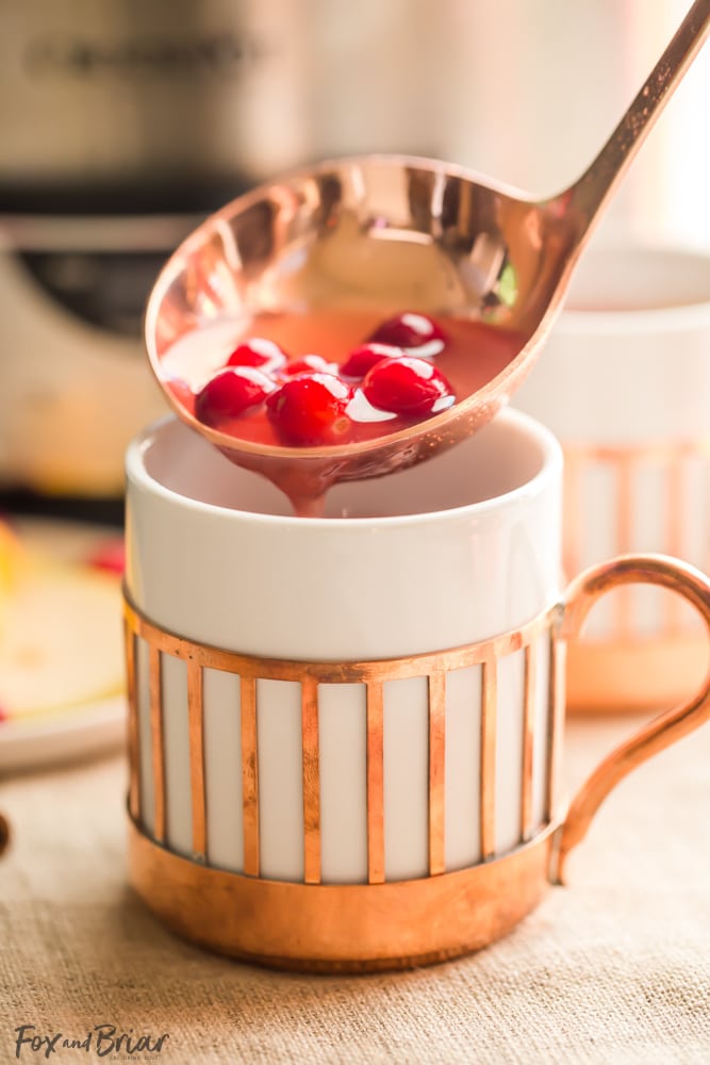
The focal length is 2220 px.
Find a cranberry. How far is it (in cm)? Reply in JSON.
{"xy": [406, 387], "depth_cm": 40.2}
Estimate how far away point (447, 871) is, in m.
0.413
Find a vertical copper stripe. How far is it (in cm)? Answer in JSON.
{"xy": [310, 780], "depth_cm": 40.4}
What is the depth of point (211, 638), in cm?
40.2
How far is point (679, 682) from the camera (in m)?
0.518
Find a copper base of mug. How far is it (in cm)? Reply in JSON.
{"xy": [342, 911], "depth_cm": 40.9}
